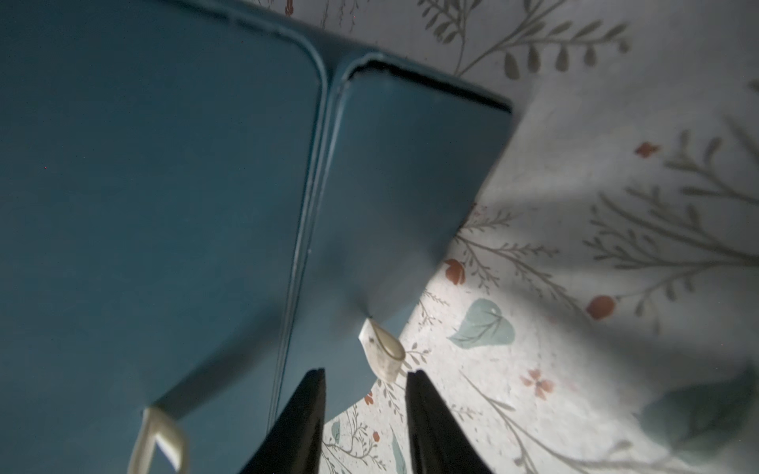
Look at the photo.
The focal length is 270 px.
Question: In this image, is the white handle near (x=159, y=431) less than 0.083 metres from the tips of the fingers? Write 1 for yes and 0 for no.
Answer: 1

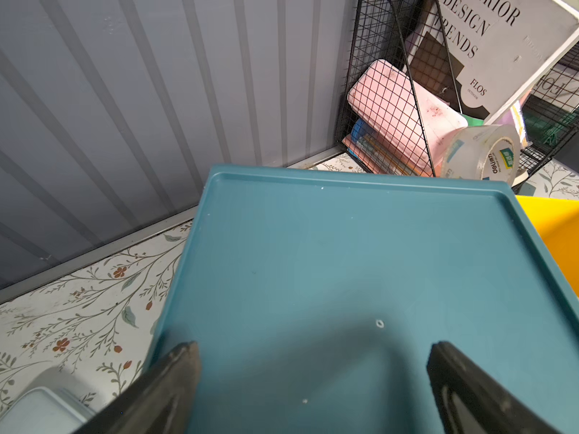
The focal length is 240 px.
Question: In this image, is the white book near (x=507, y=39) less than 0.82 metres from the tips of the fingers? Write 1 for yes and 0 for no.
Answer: 1

